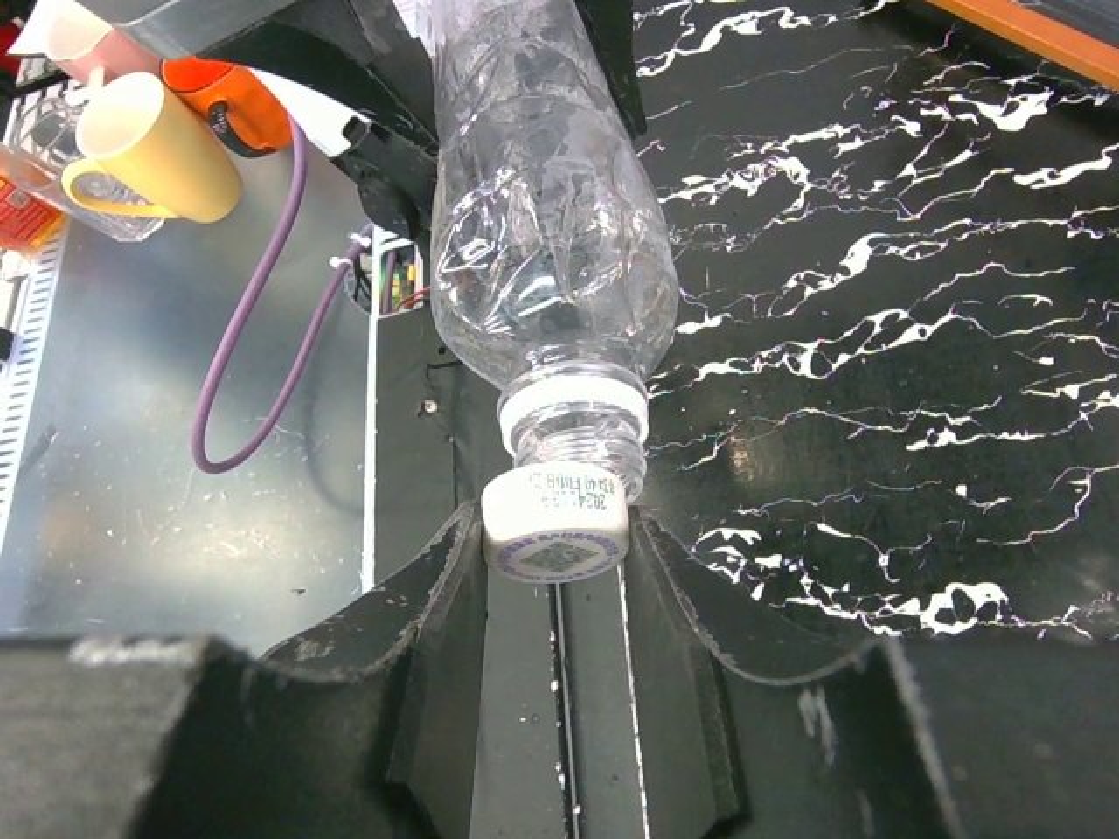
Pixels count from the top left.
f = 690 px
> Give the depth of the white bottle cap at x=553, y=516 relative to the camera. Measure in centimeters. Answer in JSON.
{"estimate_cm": 12.4}
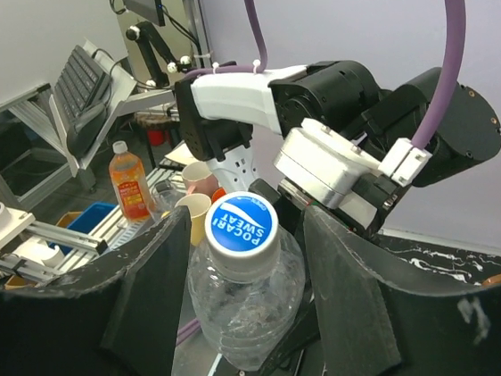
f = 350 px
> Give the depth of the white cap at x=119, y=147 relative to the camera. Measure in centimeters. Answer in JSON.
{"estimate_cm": 82.3}
